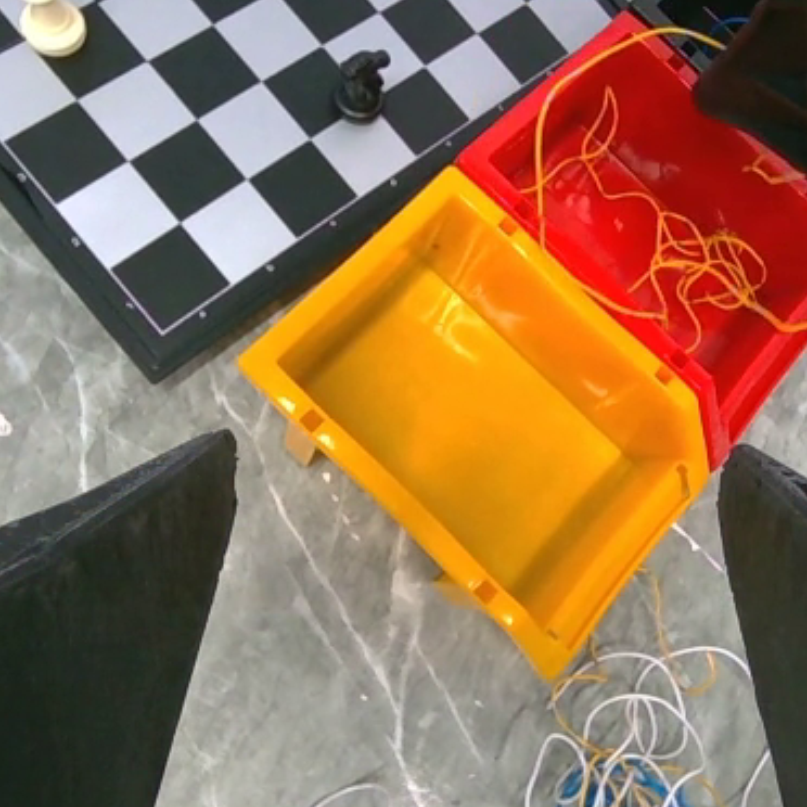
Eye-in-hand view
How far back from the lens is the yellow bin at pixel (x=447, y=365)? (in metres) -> 0.404 metres
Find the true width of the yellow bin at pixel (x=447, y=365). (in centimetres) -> 11.9 centimetres
